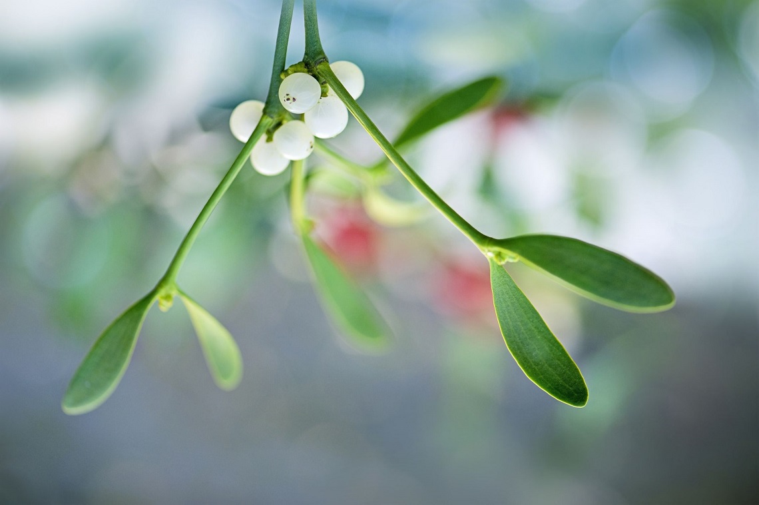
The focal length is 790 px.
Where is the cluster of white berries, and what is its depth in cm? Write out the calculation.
Pixel: (297, 130)
Opposite edges: (250, 154), (363, 74)
Size in pixels = √((363 - 250)² + (154 - 74)²) = 138 px
True size ≈ 2.8 cm
Distance from the camera = focal length · true size / size in pixels = 790 · 2.8 / 138 = 16.0 cm
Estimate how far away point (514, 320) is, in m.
0.17
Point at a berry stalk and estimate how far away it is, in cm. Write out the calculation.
Pixel: (399, 158)
Opposite edges: (317, 64), (486, 253)
Size in pixels = √((486 - 317)² + (253 - 64)²) = 254 px
True size ≈ 4.8 cm
Distance from the camera = focal length · true size / size in pixels = 790 · 4.8 / 254 = 14.9 cm
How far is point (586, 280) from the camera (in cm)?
16.1
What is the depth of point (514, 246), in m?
0.17
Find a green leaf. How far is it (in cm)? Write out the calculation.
Pixel: (592, 271)
Opposite edges: (499, 240), (673, 303)
Size in pixels = √((673 - 499)² + (303 - 240)²) = 185 px
True size ≈ 3.8 cm
Distance from the camera = focal length · true size / size in pixels = 790 · 3.8 / 185 = 16.2 cm
